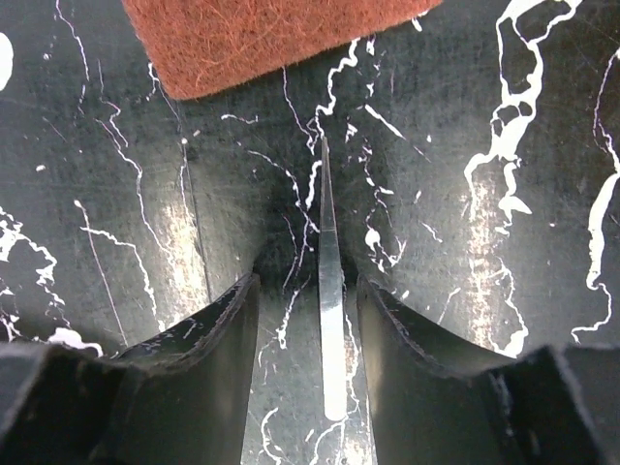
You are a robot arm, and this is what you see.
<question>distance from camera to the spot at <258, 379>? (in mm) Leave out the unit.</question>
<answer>165</answer>
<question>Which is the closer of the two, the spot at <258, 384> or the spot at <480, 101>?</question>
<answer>spot at <480, 101></answer>
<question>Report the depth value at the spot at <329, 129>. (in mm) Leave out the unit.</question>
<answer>139</answer>
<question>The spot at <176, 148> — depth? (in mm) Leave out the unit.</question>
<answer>139</answer>
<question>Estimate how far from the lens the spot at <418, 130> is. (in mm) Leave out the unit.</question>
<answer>141</answer>
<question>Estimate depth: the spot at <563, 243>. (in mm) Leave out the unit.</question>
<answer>155</answer>
